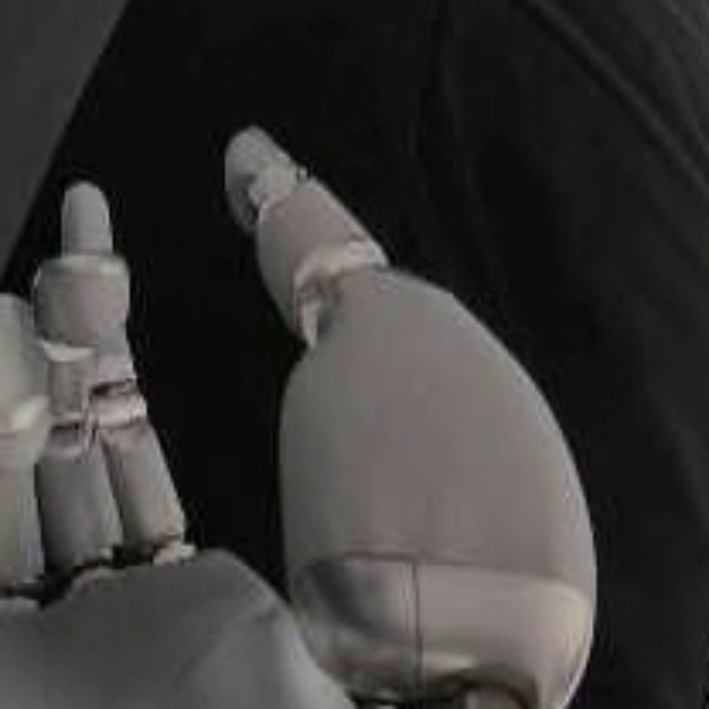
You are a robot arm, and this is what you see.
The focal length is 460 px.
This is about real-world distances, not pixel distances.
The Euclidean distance from point (206, 1) to point (22, 59) measures 20.2 inches.
Along the optical axis, point (567, 103) is offset behind point (22, 59) by 27.0 inches.
In camera coordinates, point (581, 410) has a depth of 31.4 inches.
Point (431, 86) and point (581, 410) are 20.0 inches apart.
The camera is separated from point (499, 83) by 31.1 inches.
The Euclidean distance from point (342, 93) to point (567, 103) measures 19.9 inches.
The camera sees point (431, 86) at a depth of 28.7 inches.
